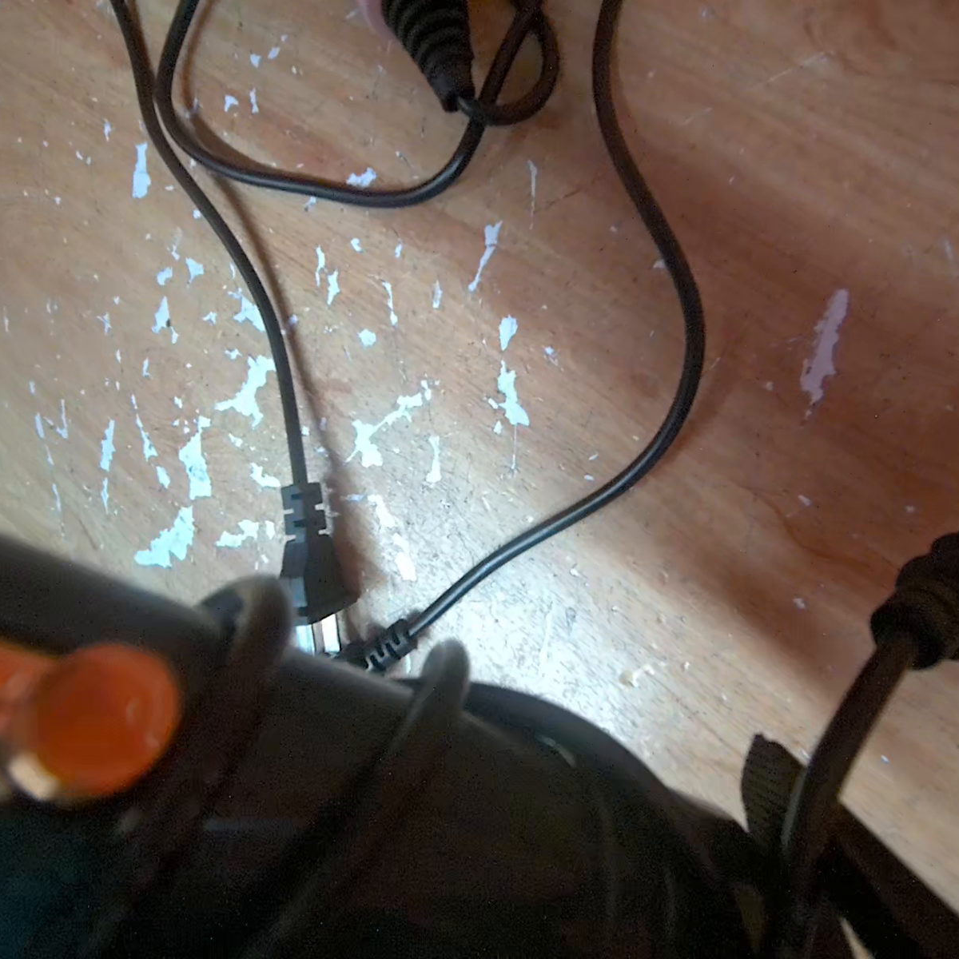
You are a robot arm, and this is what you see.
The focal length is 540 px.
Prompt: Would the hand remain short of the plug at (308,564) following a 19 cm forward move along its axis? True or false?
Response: False.

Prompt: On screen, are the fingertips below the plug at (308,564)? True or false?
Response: True.

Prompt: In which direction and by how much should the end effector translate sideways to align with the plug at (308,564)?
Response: Left: 7.1 cm.

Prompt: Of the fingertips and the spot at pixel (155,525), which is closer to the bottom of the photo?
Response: The fingertips.

